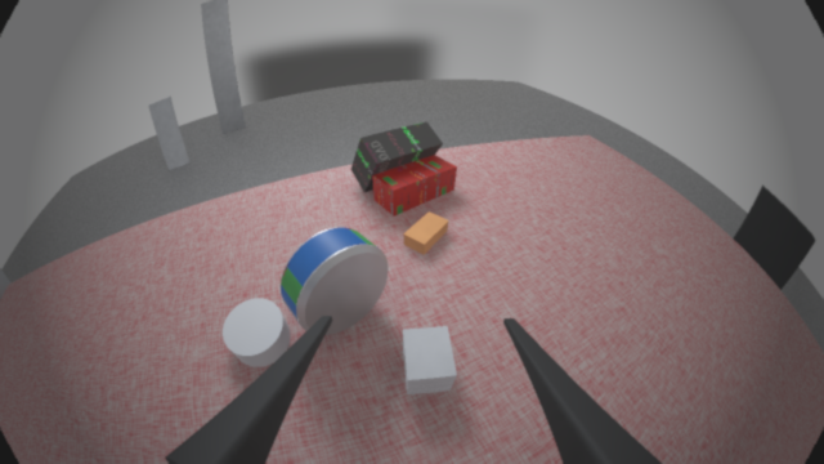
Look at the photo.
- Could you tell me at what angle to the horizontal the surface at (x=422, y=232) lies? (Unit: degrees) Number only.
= 1
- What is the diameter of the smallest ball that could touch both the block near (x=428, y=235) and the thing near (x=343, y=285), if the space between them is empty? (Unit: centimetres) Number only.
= 6.4
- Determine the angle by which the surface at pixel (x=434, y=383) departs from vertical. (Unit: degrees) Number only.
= 1
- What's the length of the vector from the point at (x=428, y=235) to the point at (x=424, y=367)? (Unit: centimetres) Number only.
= 15.6
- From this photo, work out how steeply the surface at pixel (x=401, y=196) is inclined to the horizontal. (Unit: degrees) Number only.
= 90
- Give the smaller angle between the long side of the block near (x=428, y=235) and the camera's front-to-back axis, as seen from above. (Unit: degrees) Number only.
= 34
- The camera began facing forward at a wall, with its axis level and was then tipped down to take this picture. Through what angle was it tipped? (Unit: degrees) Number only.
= 40
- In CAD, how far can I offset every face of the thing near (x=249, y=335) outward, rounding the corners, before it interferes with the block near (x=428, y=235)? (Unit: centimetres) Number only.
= 14.8
